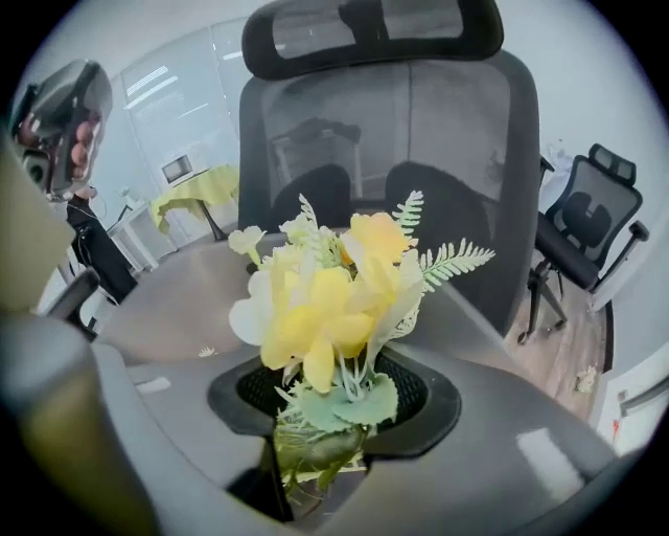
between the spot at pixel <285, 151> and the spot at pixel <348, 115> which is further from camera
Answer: the spot at pixel <285, 151>
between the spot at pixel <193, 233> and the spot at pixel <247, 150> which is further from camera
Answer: the spot at pixel <193, 233>
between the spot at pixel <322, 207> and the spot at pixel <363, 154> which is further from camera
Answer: the spot at pixel <322, 207>
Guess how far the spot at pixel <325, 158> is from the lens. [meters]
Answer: around 0.197 m
